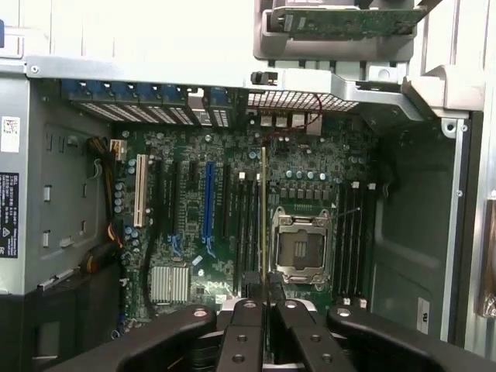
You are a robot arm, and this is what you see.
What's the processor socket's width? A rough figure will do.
0.07 metres
